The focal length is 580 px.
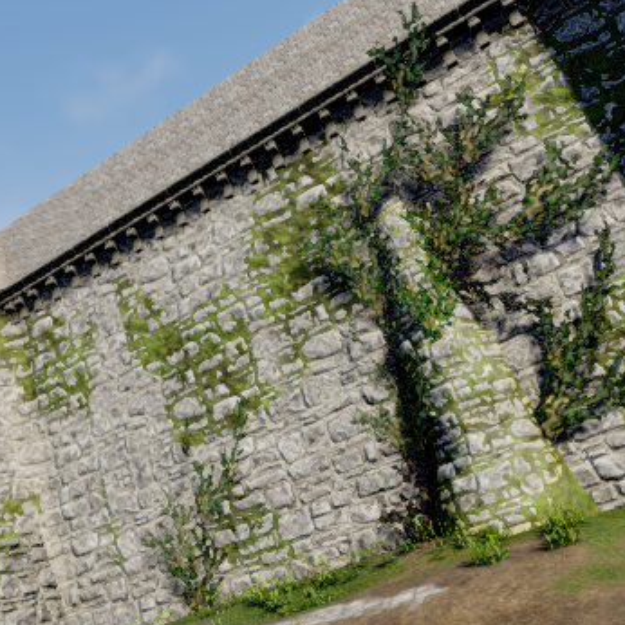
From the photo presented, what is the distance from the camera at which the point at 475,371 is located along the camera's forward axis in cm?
1407

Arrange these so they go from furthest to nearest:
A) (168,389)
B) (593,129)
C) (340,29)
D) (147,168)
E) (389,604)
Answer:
(147,168), (168,389), (340,29), (593,129), (389,604)

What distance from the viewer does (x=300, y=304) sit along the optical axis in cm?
1758

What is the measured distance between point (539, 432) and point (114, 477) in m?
13.7

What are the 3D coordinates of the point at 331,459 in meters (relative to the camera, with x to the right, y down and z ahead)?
(0.57, 4.17, 16.39)

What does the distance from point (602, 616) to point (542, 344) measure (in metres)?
7.74

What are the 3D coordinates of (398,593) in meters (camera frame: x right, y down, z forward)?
(1.64, 5.30, 10.84)

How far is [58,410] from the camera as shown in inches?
836

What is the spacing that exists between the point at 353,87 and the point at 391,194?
3560 millimetres

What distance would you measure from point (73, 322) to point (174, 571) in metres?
9.60

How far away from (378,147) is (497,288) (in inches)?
222

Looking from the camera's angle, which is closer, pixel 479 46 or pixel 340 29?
pixel 479 46

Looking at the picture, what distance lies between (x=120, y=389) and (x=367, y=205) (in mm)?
10586

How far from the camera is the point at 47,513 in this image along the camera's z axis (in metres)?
20.6

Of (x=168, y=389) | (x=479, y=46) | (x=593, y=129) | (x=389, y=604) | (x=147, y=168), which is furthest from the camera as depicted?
(x=147, y=168)

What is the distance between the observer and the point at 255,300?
1832 centimetres

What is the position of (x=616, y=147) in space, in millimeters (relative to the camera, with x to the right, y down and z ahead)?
(7734, -4197, 14311)

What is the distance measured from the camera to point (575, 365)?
13.7 meters

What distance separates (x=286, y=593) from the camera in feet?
48.6

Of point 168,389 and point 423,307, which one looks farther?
point 168,389

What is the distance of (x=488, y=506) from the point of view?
13097 millimetres

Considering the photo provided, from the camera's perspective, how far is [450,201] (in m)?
16.0

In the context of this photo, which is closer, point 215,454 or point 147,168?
point 215,454
